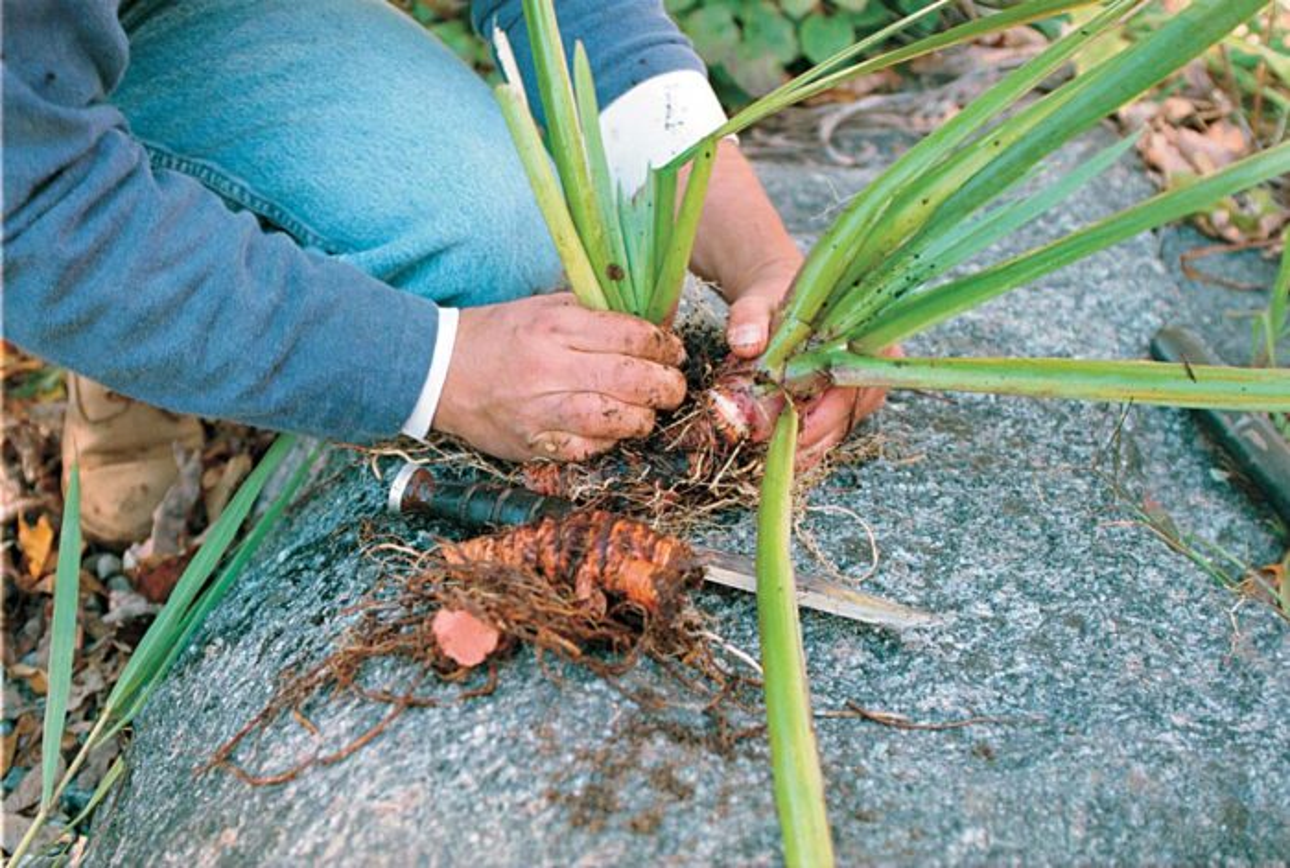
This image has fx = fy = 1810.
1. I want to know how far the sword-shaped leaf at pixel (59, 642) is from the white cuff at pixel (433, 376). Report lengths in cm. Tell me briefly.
Straight line: 22.2 centimetres.
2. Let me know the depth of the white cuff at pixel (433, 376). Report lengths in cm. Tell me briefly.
Roughly 87.9 centimetres from the viewpoint.
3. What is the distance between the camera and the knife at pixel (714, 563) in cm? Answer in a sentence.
That's 83.7 centimetres.
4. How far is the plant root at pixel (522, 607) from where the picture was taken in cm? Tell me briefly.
78.5 centimetres, roughly.
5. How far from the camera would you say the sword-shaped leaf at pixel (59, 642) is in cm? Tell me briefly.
Estimated at 87.8 centimetres.
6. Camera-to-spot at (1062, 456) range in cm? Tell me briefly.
99.3 centimetres.
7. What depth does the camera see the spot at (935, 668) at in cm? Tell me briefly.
About 82.5 centimetres.
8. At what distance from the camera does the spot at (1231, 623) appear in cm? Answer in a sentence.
It's about 88.5 centimetres away.
